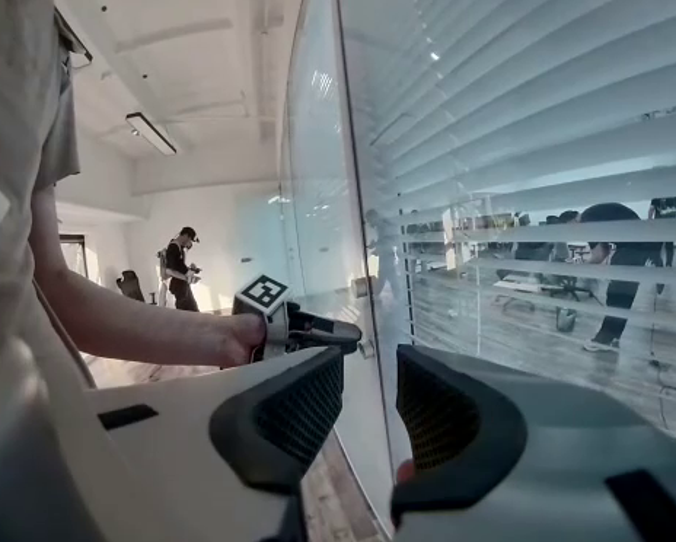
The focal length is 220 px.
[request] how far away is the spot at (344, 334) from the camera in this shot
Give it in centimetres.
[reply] 31.9
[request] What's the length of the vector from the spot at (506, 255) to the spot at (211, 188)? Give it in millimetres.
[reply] 4846
